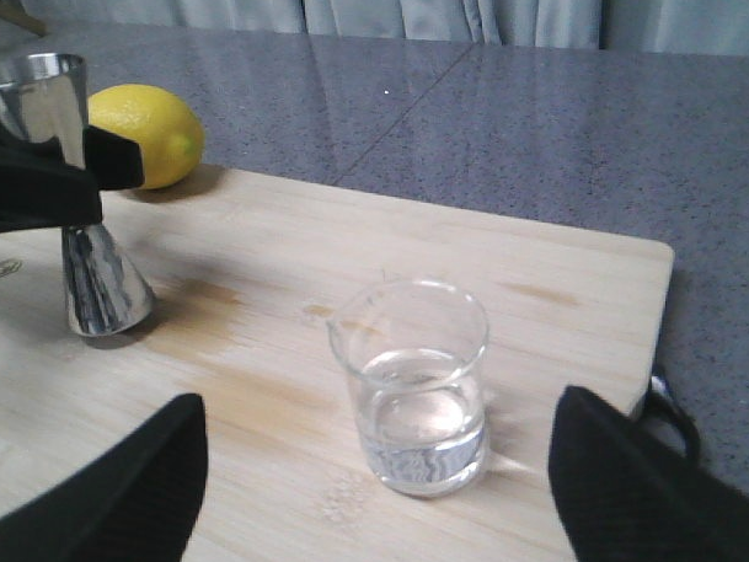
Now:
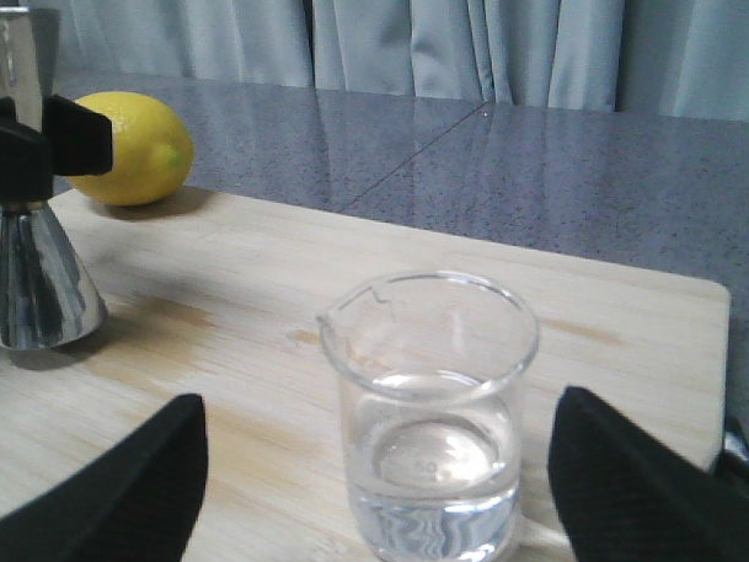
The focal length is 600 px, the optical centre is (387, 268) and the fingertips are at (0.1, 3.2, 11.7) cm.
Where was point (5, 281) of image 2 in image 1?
[74, 284]
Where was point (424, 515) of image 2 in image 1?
[415, 455]
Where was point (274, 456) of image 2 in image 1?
[302, 413]
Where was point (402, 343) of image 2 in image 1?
[391, 330]
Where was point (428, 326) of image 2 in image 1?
[411, 316]
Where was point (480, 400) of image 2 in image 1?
[451, 381]
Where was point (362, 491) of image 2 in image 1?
[368, 439]
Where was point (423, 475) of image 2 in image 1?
[412, 428]
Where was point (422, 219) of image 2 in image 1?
[415, 183]
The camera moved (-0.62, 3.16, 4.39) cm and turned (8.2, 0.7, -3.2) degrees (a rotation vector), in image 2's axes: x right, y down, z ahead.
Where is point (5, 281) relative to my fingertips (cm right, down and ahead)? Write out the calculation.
Same point in image 1: (74, 284)
Lens distortion: small
Corrected for the turn = (74, 284) rotated by (-8.2, -0.7, 3.2) degrees = (58, 353)
Shift in y = 353 - 281 = 72 px
Pixels from centre = 353 - 268 = 85 px
Depth = (focal length · move down - pixels from centre · move ahead) / shift = (600 · 3.16 - 85 · 4.39) / 72 = (1896 - 373.15) / 72 = 1522.85 / 72 = 21.2 cm
Right of the camera ≈ -13.3 cm
Down from the camera ≈ 0.4 cm
Offset = (right, down, depth) - fingertips = (-13.3, 0.4, 21.2) - (0.1, 3.2, 11.7) = (-13.4, -2.8, 9.5) cm
If I closed now, would that point be between the fingertips? no
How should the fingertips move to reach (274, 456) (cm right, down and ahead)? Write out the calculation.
Same point in image 1: (302, 413)
Lens distortion: small
Corrected for the turn = (302, 413) rotated by (-8.2, -0.7, 3.2) degrees = (280, 503)
Shift in y = 503 - 456 = 47 px
Pixels from centre = 503 - 268 = 235 px
Depth = (focal length · move down - pixels from centre · move ahead) / shift = (600 · 3.16 - 235 · 4.39) / 47 = (1896 - 1031.65) / 47 = 864.35 / 47 = 18.4 cm
Right of the camera = (x - centre x) · depth / focal length = (274 - 387) · 18.4 / 600 = -3.5 cm
Down from the camera = (y - centre y) · depth / focal length = (456 - 268) · 18.4 / 600 = 5.8 cm
Offset = (right, down, depth) - fingertips = (-3.5, 5.8, 18.4) - (0.1, 3.2, 11.7) = (-3.6, 2.6, 6.7) cm
If I closed now, would that point be between the fingertips? no
